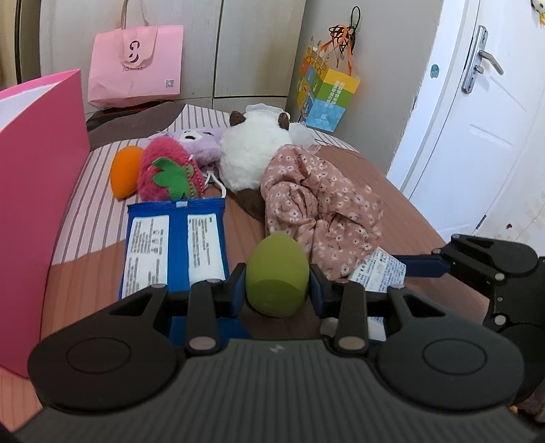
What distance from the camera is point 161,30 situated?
60.7cm

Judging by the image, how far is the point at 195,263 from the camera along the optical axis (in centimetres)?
15.3

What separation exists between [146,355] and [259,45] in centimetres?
106.6

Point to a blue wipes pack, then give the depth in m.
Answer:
(175,239), 0.168 m

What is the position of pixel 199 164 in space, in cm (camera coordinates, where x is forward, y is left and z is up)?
(22.8, 7.1, 4.3)

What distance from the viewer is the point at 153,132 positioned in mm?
360

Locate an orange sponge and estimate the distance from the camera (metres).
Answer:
(126, 174), 0.198 metres

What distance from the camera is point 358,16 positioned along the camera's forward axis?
1.958 ft

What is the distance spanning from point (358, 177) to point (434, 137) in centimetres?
46.2

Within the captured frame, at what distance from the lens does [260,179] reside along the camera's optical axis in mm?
218

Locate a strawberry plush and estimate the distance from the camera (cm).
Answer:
(169, 176), 19.2 cm

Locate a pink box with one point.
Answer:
[37,191]

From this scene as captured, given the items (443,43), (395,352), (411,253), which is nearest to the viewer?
(395,352)

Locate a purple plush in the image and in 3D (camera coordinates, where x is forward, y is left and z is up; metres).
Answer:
(201, 143), at (0.229, 0.070, 0.063)

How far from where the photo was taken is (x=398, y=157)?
607mm

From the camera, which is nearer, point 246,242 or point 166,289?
point 166,289

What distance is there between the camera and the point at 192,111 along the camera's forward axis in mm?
423

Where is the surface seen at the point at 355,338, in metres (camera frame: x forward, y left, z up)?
(0.061, -0.022, -0.035)

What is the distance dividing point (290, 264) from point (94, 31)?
38.47 inches

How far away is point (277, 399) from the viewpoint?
4.1 centimetres

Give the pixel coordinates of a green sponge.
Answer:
[278, 273]

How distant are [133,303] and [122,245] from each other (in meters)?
0.117

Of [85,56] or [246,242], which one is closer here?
[246,242]
